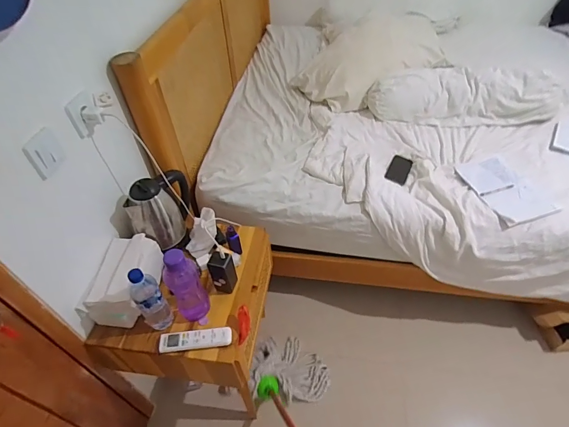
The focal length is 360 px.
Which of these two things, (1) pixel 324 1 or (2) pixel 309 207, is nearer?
(2) pixel 309 207

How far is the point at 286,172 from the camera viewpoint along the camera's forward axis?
4.623 feet

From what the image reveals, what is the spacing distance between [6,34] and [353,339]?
153.1cm

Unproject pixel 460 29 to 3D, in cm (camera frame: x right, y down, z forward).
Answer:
(101.4, -106.3, 207.4)

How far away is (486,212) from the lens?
47.48 inches

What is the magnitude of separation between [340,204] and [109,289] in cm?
79.5

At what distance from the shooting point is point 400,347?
1.583 meters

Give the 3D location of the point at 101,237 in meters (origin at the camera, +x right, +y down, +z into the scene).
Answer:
(-0.503, 0.067, 0.987)

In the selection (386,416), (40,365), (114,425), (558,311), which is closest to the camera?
(40,365)

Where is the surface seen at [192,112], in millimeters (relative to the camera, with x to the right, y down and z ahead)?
(-370, -409, 1454)

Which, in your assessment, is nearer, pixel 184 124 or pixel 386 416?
pixel 184 124

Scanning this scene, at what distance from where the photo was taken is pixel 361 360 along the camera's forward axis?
1591 mm

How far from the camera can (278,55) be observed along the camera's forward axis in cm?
209.5

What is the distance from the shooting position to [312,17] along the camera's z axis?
2280 mm

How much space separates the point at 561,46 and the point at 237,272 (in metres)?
2.072

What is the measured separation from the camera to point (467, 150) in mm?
1442

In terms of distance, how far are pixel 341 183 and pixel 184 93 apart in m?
0.680

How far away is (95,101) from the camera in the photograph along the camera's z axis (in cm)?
91.4

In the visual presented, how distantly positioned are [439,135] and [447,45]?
0.980 meters

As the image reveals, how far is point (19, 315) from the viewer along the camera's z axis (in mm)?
746

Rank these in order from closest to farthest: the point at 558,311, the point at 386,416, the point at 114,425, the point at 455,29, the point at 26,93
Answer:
the point at 26,93 → the point at 114,425 → the point at 558,311 → the point at 386,416 → the point at 455,29

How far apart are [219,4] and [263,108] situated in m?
0.475

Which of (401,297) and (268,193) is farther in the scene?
(401,297)
